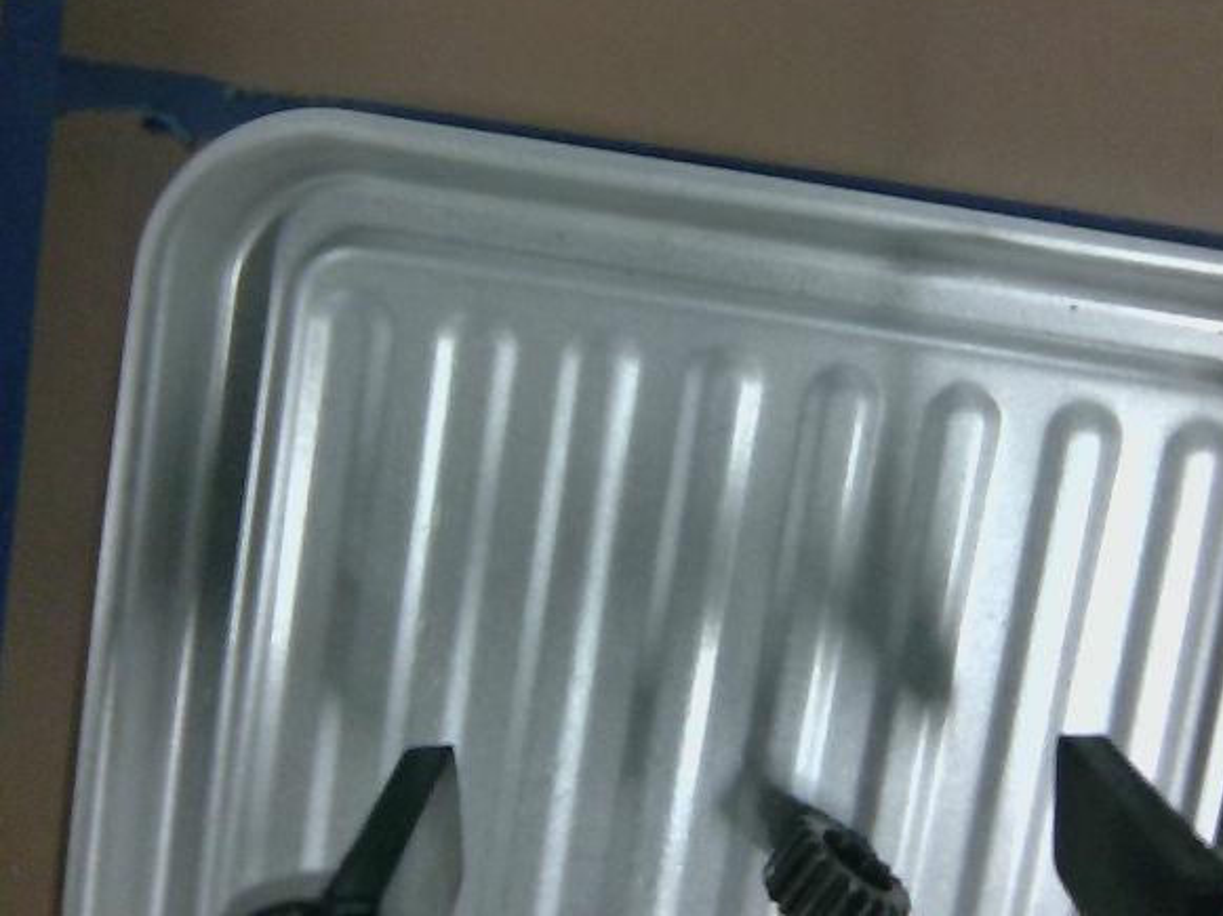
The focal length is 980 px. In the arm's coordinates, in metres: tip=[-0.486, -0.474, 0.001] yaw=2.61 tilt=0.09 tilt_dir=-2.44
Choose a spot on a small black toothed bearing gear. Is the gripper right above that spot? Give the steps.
Small black toothed bearing gear: at (826, 872)
Where the gripper would land: (746, 751)
Error right in the image ≈ 0.010 m
Error up in the image ≈ -0.013 m
Image right, in the arm's axes = (cos(yaw), sin(yaw)) = (cos(2.61), sin(2.61)) = (-0.862, 0.507)
Image up, in the arm's axes = (-sin(yaw), cos(yaw)) = (-0.507, -0.862)
Move = error right * image right + error up * image up = 0.010 * (-0.862, 0.507) + (-0.013) * (-0.507, -0.862) = (-0.002, 0.016) m
New position = tip + move = (-0.486, -0.474) + (-0.002, 0.016) = (-0.488, -0.458) m
Distance to move = sqrt((-0.002)^2 + 0.016^2) = 0.016 m
Lined up (within 0.02 m)? 0.016 < 0.02, so yes
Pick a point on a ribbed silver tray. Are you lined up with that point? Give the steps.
Ribbed silver tray: at (653, 483)
Where the gripper would land: (746, 751)
Error right in the image ≈ -0.014 m
Error up in the image ≈ 0.046 m
Image right, in the arm's axes = (cos(yaw), sin(yaw)) = (cos(2.61), sin(2.61)) = (-0.862, 0.507)
Image up, in the arm's axes = (-sin(yaw), cos(yaw)) = (-0.507, -0.862)
Move = error right * image right + error up * image up = -0.014 * (-0.862, 0.507) + 0.046 * (-0.507, -0.862) = (-0.011, -0.047) m
New position = tip + move = (-0.486, -0.474) + (-0.011, -0.047) = (-0.497, -0.521) m
Distance to move = sqrt((-0.011)^2 + (-0.047)^2) = 0.048 m
Lined up (within 0.02 m)? 0.048 >= 0.02, so no
